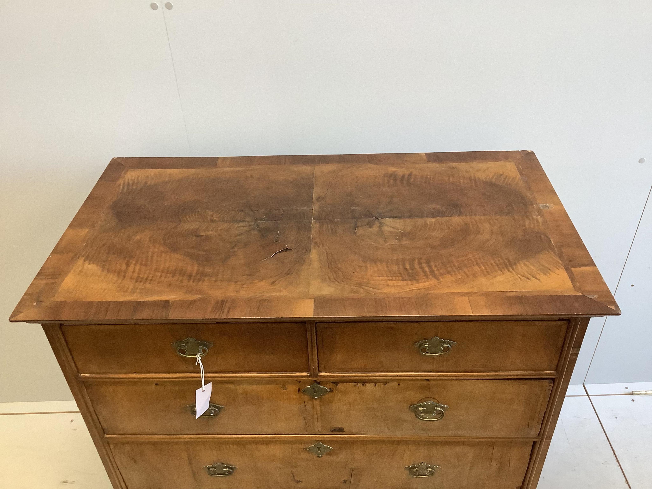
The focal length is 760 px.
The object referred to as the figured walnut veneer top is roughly 0.93 m long.
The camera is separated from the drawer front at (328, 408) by 1.38 m.
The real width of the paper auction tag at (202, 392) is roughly 0.03 m.
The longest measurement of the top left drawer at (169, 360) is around 0.41 m.
